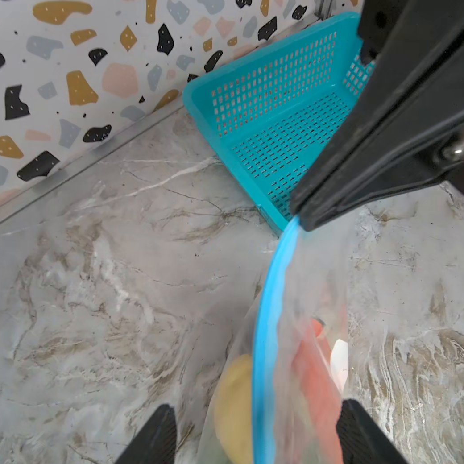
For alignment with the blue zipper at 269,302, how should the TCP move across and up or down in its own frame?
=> It's 6 mm right and 26 mm up.
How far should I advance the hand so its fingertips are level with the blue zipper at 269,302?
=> It's 24 mm.
